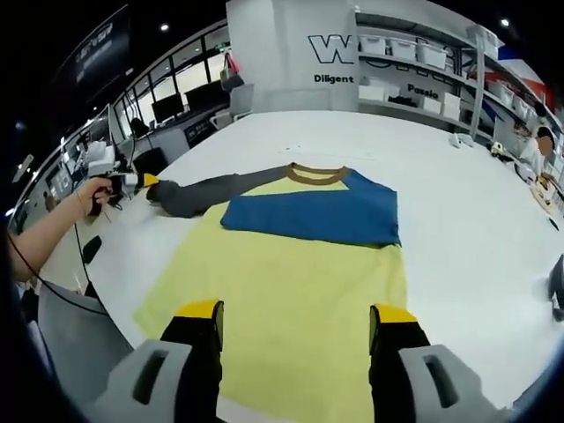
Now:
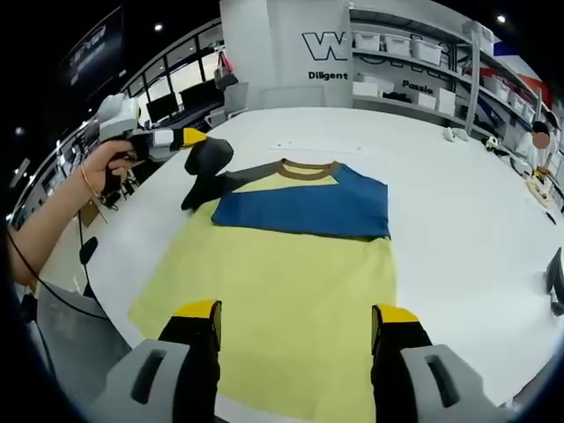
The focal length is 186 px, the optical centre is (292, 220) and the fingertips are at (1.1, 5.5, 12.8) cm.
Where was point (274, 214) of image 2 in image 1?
[285, 218]
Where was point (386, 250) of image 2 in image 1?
[397, 257]
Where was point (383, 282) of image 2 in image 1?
[394, 289]
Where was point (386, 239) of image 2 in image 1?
[397, 246]
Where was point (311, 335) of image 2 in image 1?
[319, 340]
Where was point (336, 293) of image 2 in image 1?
[346, 299]
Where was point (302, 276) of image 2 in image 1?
[313, 281]
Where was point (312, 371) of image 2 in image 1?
[318, 375]
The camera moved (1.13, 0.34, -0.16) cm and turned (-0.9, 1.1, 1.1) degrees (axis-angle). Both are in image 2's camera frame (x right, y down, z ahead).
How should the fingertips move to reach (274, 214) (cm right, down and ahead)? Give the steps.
Match in image 1: (285, 218)
Lens distortion: small
With the camera's turn undone = (285, 218) rotated by (0.9, -1.1, -1.1) degrees = (281, 215)
Shift in x = 281 - 274 = 7 px, too small to triangulate
Depth by eye ≈ 30.3 cm
Right of the camera = (x - centre x) * depth / focal length = (274 - 292) * 30.3 / 186 = -2.9 cm
Down from the camera = (y - centre y) * depth / focal length = (214 - 220) * 30.3 / 186 = -1.0 cm
From the fingertips = (right, down, depth) - fingertips = (-2.9, -1.0, 30.3) - (1.1, 5.5, 12.8) = (-4.0, -6.5, 17.5) cm
Would closing now pinch that exact spot? no
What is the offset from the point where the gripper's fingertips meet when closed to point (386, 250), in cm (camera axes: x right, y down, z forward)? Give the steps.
Match in image 1: (397, 257)
Lens distortion: too large to triangulate
Depth by eye ≈ 22.6 cm
Right of the camera ≈ 12.7 cm
Down from the camera ≈ 4.1 cm
From the fingertips = (right, down, depth) - fingertips = (12.7, 4.1, 22.6) - (1.1, 5.5, 12.8) = (11.6, -1.4, 9.8) cm
Would closing now pinch that exact spot? no
